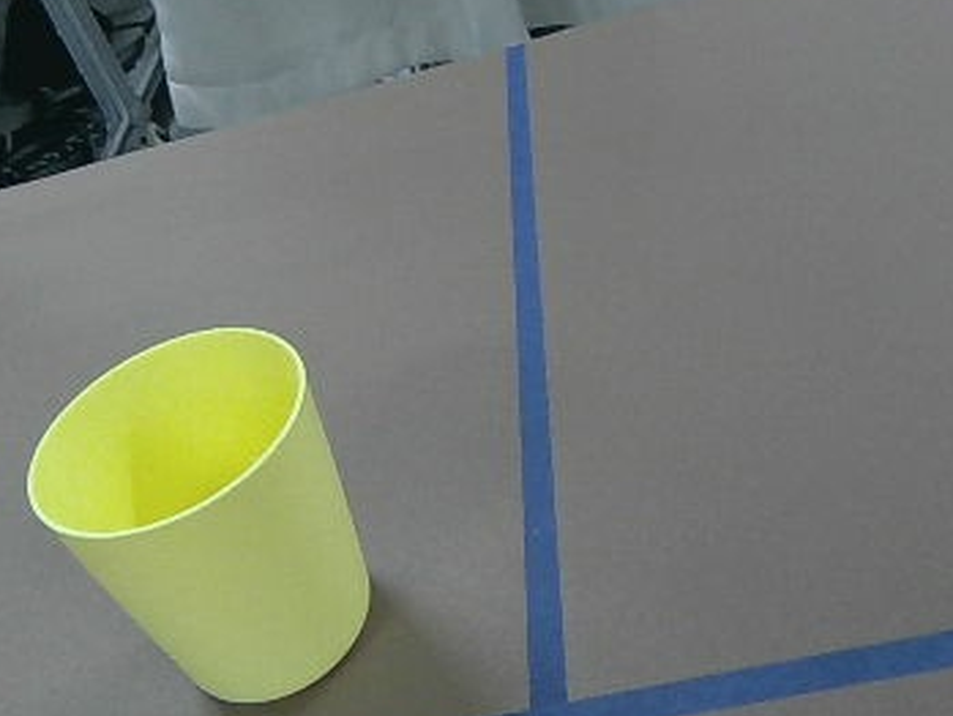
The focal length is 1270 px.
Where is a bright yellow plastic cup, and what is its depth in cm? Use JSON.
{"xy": [187, 476], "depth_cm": 38.4}
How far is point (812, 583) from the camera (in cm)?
34.3
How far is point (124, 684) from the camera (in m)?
0.389
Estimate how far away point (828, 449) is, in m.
0.379
